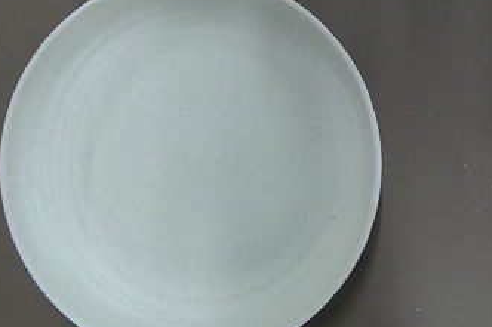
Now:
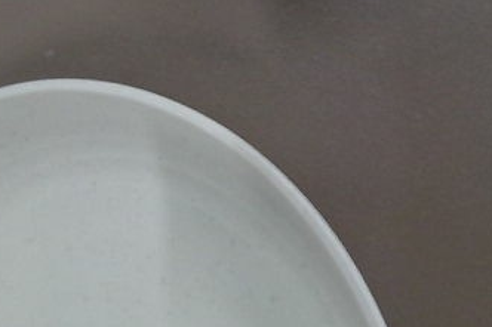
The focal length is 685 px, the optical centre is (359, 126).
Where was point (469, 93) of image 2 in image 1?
[345, 16]
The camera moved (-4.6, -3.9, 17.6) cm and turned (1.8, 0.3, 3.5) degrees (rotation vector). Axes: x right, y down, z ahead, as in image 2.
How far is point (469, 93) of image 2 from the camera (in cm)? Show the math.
Same point in image 1: (345, 16)
Lens distortion: small
Without the rotation = (345, 16) rotated by (-1.8, -0.3, -3.5) degrees = (335, 39)
Disparity in x = 335 - 469 = -134 px
Pixels from centre = 335 - 359 = -24 px
Depth = (focal length * move right - pixels from centre * move ahead) / disparity = (685 * (-4.6) - (-24) * 17.6) / (-134) = (-3151 - (-422.4)) / (-134) = -2728.6 / (-134) = 20.4 cm
